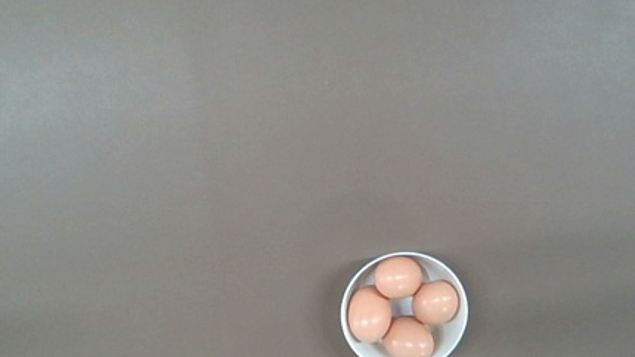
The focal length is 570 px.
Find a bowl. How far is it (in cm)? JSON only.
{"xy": [448, 335], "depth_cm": 54.8}
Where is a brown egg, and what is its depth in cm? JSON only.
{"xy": [408, 342], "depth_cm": 52.6}
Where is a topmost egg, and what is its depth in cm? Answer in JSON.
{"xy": [397, 276], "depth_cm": 52.6}
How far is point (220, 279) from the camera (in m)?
0.579
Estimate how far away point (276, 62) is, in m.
0.541
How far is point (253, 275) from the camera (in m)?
0.578
